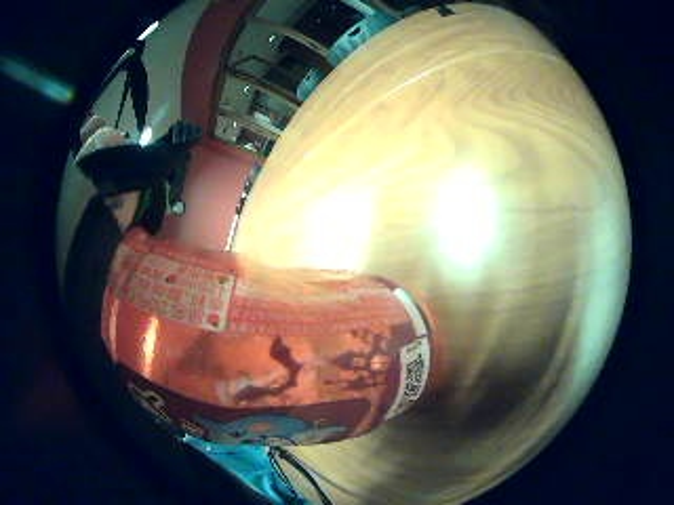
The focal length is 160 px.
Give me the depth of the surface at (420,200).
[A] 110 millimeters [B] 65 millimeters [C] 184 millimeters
[B] 65 millimeters
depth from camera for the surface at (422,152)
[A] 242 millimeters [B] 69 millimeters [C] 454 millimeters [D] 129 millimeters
[B] 69 millimeters
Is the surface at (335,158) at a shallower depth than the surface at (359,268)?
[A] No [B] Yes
[A] No
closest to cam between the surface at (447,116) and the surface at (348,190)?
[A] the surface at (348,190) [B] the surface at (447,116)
[B] the surface at (447,116)
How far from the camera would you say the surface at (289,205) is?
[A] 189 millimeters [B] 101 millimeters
[A] 189 millimeters
